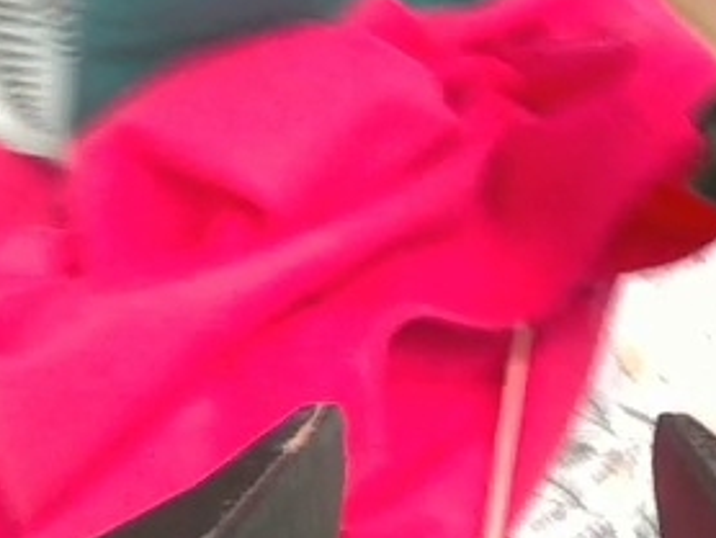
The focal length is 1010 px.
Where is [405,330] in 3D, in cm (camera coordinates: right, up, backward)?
(1.3, -1.6, -26.2)

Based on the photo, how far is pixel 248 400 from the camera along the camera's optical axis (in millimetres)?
222

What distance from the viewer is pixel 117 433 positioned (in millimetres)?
209

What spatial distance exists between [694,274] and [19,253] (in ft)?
0.879

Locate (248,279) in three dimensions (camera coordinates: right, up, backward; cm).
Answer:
(-2.3, -0.2, -22.2)

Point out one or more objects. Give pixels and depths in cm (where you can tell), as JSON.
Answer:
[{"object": "hanger wire", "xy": [506, 485]}, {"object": "shirt", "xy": [271, 250], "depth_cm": 23.0}]

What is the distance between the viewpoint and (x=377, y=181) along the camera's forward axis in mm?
255

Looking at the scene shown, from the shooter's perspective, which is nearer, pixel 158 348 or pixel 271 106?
pixel 158 348

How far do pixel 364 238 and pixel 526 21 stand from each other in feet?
0.311

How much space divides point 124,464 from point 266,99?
8.9 centimetres

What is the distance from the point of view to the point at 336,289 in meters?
0.240

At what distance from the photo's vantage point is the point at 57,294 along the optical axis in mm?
220

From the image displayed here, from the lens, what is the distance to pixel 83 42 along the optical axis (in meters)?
0.240

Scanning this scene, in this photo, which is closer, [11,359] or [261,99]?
[11,359]

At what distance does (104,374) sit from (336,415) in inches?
2.49

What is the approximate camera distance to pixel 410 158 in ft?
0.861

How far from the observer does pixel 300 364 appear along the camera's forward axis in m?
0.228

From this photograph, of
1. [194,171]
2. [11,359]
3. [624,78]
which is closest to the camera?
[11,359]
